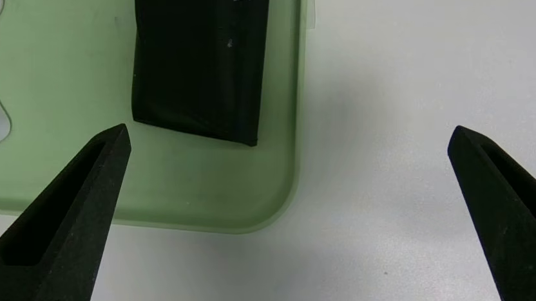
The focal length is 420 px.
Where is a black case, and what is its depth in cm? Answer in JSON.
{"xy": [200, 27], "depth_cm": 19.2}
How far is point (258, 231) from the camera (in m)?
0.23
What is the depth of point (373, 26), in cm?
21.5
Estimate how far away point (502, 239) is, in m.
0.09
